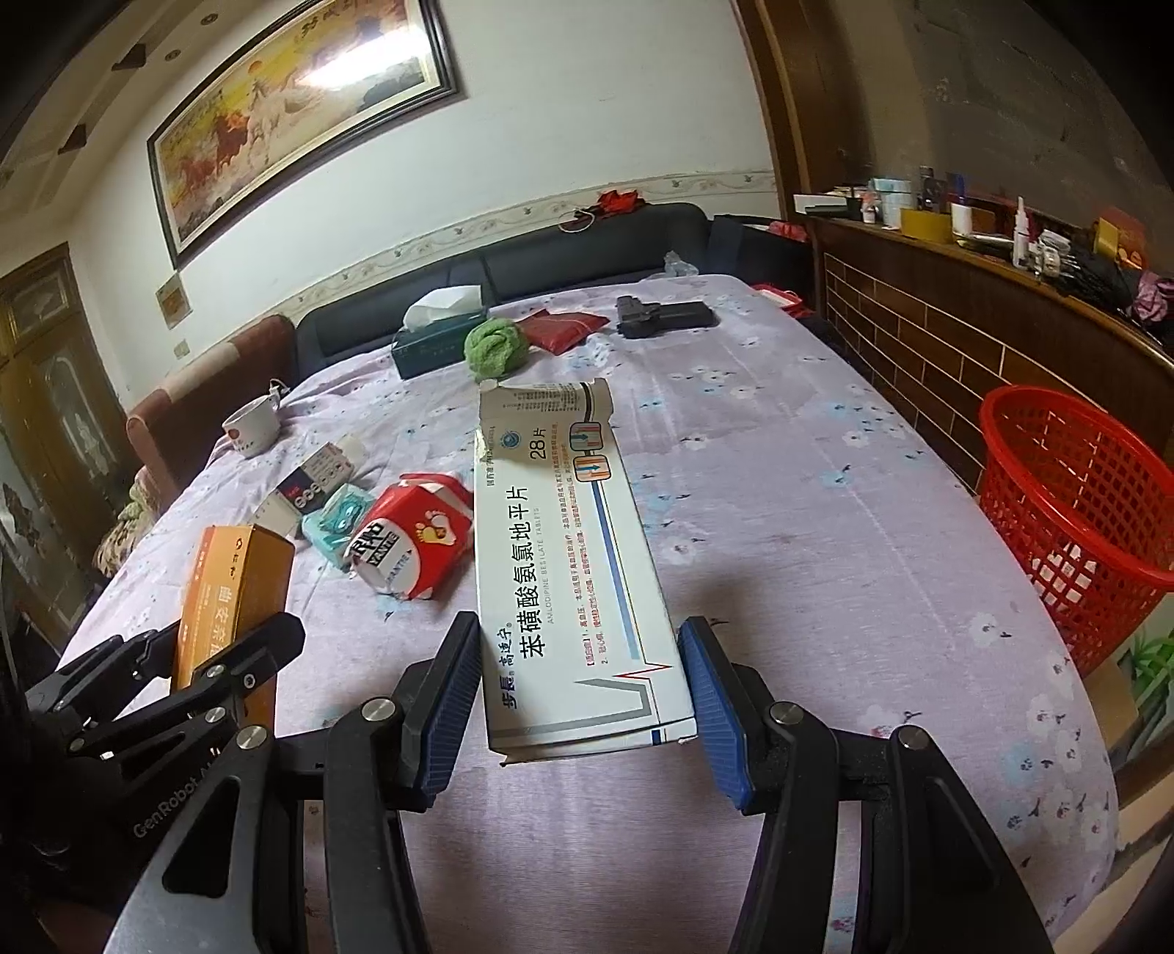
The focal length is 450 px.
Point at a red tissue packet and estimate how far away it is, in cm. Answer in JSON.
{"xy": [412, 536], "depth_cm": 23.9}
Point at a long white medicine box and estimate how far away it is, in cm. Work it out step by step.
Pixel: (566, 544)
Endpoints: (475, 575), (652, 556)
Span in pixels = √((652 - 475)² + (575 - 556)²) = 178 px
Actual span ≈ 4.9 cm
Depth = focal length × actual span / span in pixels = 450 × 4.9 / 178 = 12.4 cm
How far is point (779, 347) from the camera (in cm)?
39.3
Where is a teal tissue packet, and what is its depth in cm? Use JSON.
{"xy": [338, 522], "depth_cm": 29.6}
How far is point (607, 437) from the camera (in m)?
0.152
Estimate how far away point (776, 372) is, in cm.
35.4
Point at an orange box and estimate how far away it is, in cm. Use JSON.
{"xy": [235, 580], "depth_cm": 12.8}
